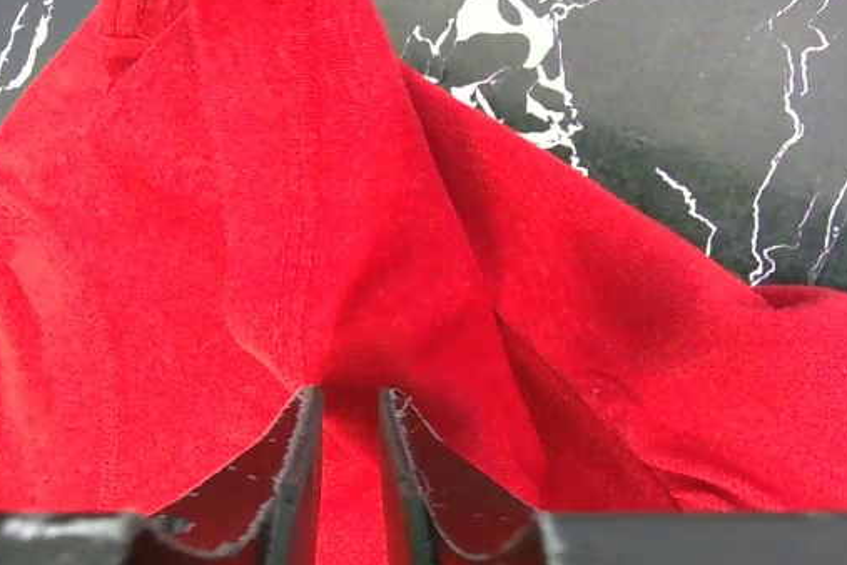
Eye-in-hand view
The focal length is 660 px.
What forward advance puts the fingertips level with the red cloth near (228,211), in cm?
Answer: Approx. 3.4 cm.
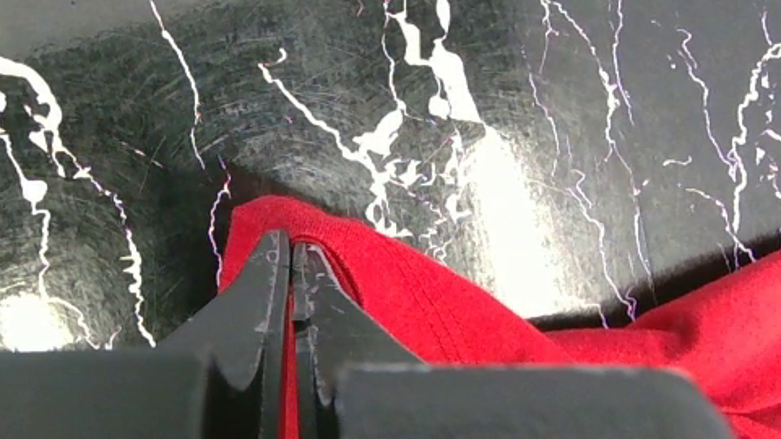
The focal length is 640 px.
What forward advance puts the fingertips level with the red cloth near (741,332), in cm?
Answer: Approx. 2.6 cm.
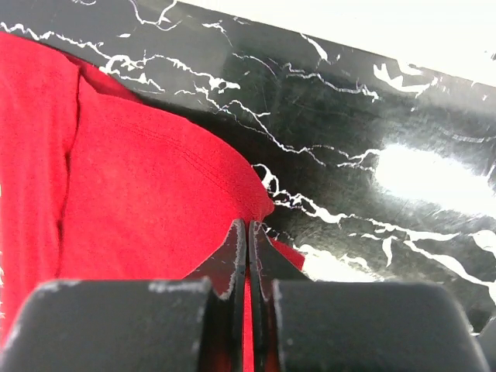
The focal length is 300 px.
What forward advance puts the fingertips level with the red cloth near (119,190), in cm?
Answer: Approx. 10.8 cm.
